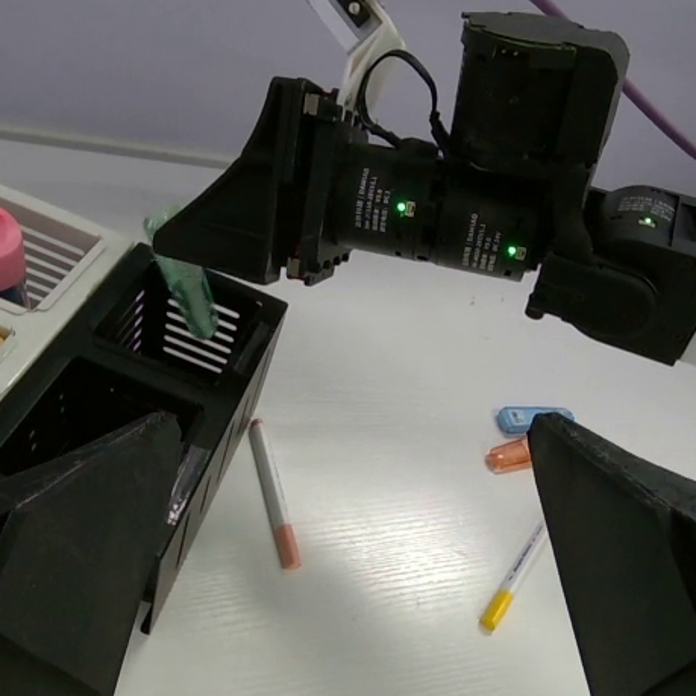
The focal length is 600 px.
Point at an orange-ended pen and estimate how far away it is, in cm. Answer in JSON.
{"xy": [285, 540], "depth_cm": 42.2}
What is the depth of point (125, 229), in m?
0.570
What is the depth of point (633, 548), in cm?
9.3
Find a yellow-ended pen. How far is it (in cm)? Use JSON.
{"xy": [508, 589], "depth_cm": 45.4}
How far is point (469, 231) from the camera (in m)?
0.282
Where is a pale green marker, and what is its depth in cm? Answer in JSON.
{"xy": [184, 278], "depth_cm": 36.0}
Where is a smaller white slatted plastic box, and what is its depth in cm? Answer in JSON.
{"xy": [70, 252], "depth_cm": 39.1}
